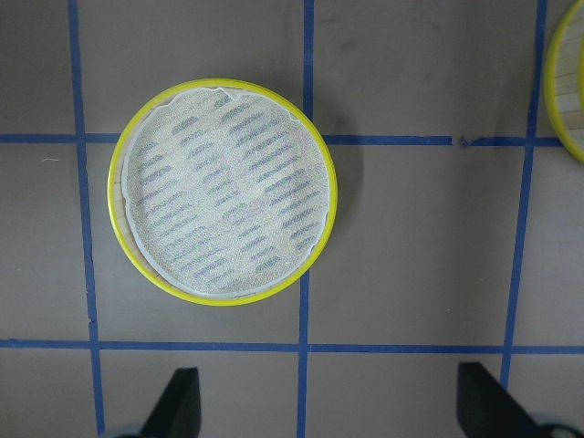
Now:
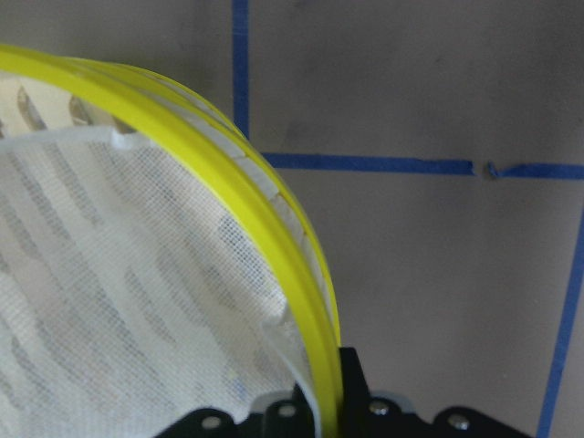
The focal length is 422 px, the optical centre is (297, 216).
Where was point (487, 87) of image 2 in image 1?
[457, 91]
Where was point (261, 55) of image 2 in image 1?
[320, 76]
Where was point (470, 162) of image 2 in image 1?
[450, 137]
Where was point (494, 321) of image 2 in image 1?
[471, 241]
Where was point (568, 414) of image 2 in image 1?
[527, 307]
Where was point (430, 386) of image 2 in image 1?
[432, 288]
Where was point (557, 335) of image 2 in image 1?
[514, 250]
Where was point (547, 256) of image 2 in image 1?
[502, 196]
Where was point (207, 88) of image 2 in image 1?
[288, 96]
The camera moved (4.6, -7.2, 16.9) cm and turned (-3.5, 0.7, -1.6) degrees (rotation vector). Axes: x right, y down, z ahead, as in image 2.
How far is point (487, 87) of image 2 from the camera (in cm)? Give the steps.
Match in image 1: (457, 91)
Lens distortion: small
Without the rotation = (457, 91) rotated by (3.5, -0.7, 1.6) degrees = (458, 68)
Parallax in x = 458 − 487 = -29 px
Pixels from centre = 458 − 297 = 161 px
Depth = (focal length × move right − pixels from centre × move ahead) ÷ parallax = (422 × 4.6 − 161 × 16.9) ÷ (-29) = (1941.2 − 2720.9) ÷ (-29) = -779.7 ÷ (-29) = 26.9 cm
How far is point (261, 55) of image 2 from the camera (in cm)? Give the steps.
Match in image 1: (320, 76)
Lens distortion: small
Without the rotation = (320, 76) rotated by (3.5, -0.7, 1.6) degrees = (320, 48)
Parallax in x = 320 − 261 = 59 px
Pixels from centre = 320 − 297 = 23 px
Depth = (focal length × move right − pixels from centre × move ahead) ÷ parallax = (422 × 4.6 − 23 × 16.9) ÷ 59 = (1941.2 − 388.7) ÷ 59 = 1552.5 ÷ 59 = 26.3 cm
